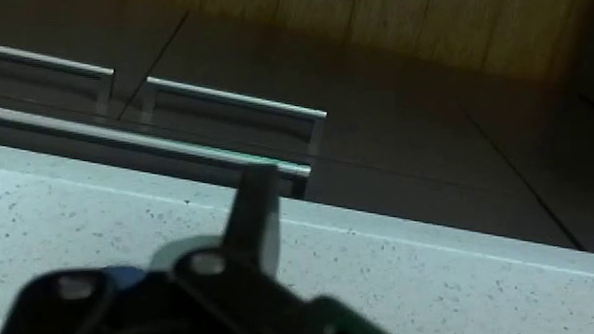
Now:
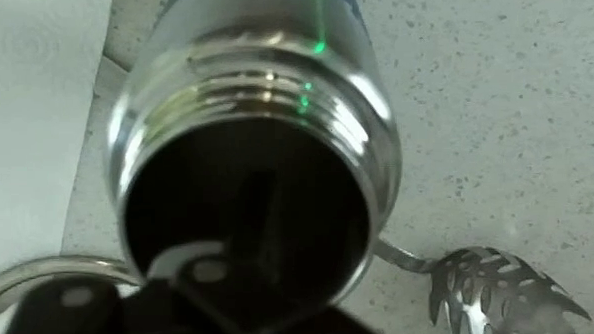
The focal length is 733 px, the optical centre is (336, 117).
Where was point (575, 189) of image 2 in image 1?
out of view
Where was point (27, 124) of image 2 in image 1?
out of view
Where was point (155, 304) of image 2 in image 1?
on the gripper
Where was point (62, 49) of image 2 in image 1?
out of view
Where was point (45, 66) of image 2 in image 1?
out of view
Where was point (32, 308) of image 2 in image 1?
on the gripper
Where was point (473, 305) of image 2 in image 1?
out of view
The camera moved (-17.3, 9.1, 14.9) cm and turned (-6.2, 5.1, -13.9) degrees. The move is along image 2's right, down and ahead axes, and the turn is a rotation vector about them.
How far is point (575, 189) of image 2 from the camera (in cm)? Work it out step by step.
Same point in image 1: out of view, so can't triangulate
Depth ≈ 39.2 cm
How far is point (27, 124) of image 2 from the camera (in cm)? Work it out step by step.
Same point in image 1: out of view, so can't triangulate
Depth ≈ 34.3 cm
